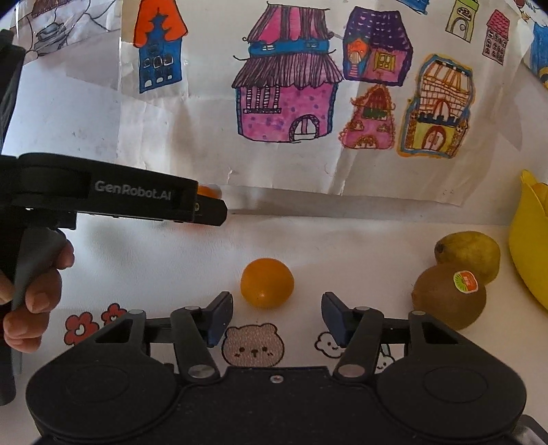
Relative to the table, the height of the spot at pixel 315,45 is 15 centimetres.
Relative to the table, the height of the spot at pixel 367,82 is 13 centimetres.
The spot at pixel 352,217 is 0 centimetres above the table.
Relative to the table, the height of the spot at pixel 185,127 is 8 centimetres.
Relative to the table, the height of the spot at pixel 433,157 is 8 centimetres.
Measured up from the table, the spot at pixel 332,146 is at 8 centimetres.
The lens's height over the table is 15 centimetres.
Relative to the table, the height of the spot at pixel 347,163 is 6 centimetres.
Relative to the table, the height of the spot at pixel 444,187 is 5 centimetres.
